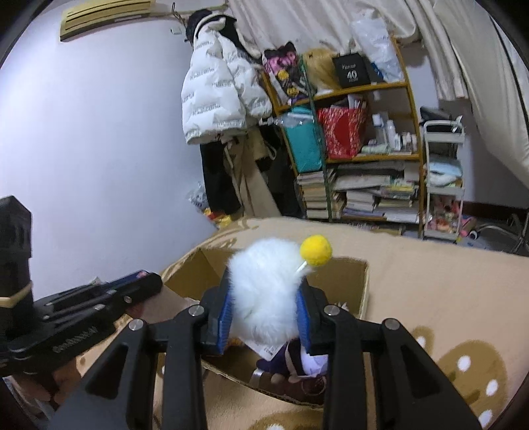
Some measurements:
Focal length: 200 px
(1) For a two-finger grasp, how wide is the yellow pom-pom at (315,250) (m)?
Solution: 0.015 metres
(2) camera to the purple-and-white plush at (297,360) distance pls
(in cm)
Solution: 13.8 centimetres
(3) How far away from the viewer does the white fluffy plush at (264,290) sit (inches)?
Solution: 3.8 inches
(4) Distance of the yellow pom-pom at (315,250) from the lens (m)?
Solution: 0.097 metres
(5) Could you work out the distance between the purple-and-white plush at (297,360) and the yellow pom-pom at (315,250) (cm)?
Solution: 10.9 centimetres
